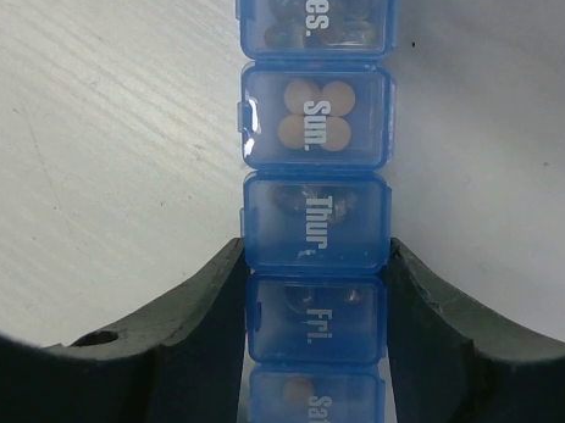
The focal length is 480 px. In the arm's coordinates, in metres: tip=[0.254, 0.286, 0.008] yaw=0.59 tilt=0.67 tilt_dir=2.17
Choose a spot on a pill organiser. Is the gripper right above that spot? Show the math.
Pill organiser: at (315, 118)
Where the gripper would land: (317, 246)
Error right in the picture ≈ 0.000 m
Error up in the picture ≈ 0.041 m
Picture right, in the arm's axes = (cos(yaw), sin(yaw)) = (cos(0.59), sin(0.59)) = (0.831, 0.556)
Picture up, in the arm's axes = (-sin(yaw), cos(yaw)) = (-0.556, 0.831)
Move = error right * picture right + error up * picture up = 0.000 * (0.831, 0.556) + 0.041 * (-0.556, 0.831) = (-0.023, 0.034) m
Target = tip + move = (0.254, 0.286) + (-0.023, 0.034) = (0.231, 0.320) m
Length of the move = sqrt((-0.023)^2 + 0.034^2) = 0.041 m
Lined up (within 0.02 m)? 0.041 >= 0.02, so no
